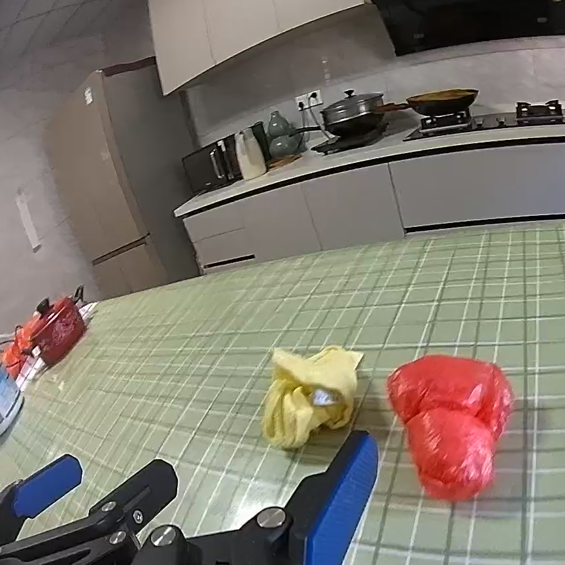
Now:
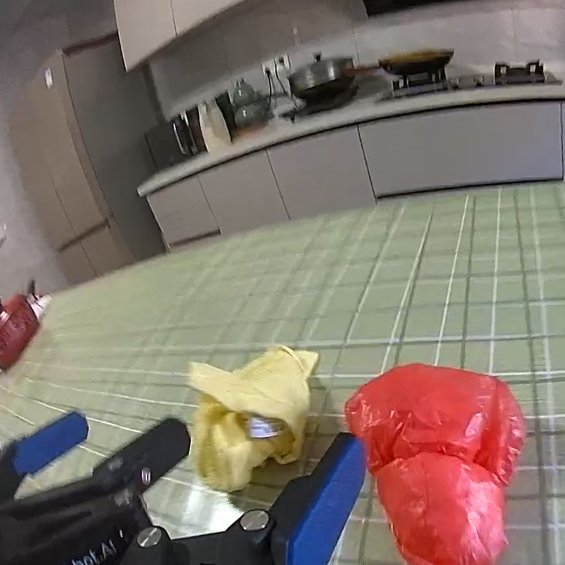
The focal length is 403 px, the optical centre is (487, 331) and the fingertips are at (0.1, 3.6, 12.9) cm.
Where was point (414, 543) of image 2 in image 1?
[429, 467]
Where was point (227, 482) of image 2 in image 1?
[291, 438]
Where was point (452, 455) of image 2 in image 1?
[460, 410]
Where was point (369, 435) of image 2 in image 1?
[404, 397]
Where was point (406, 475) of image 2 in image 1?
[427, 421]
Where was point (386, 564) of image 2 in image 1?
[408, 495]
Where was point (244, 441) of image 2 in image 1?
[307, 407]
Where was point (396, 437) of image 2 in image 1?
[422, 398]
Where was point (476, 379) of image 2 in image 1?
[480, 365]
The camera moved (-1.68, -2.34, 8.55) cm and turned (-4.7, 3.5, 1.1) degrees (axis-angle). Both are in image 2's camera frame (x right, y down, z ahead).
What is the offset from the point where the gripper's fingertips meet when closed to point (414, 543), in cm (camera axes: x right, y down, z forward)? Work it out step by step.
Match in image 1: (429, 467)
Lens distortion: too large to triangulate
Depth by eye ≈ 14.1 cm
Right of the camera ≈ -2.9 cm
Down from the camera ≈ 8.3 cm
From the fingertips = (right, down, depth) − fingertips = (-2.9, 8.3, 14.1) − (0.1, 3.6, 12.9) = (-3.0, 4.7, 1.2) cm
Between the fingers? no
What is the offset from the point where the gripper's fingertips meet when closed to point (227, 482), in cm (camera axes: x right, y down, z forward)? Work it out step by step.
Match in image 1: (291, 438)
Lens distortion: too large to triangulate
Depth by eye ≈ 17.6 cm
Right of the camera ≈ -14.3 cm
Down from the camera ≈ 8.3 cm
From the fingertips = (right, down, depth) − fingertips = (-14.3, 8.3, 17.6) − (0.1, 3.6, 12.9) = (-14.4, 4.7, 4.7) cm
Between the fingers? no
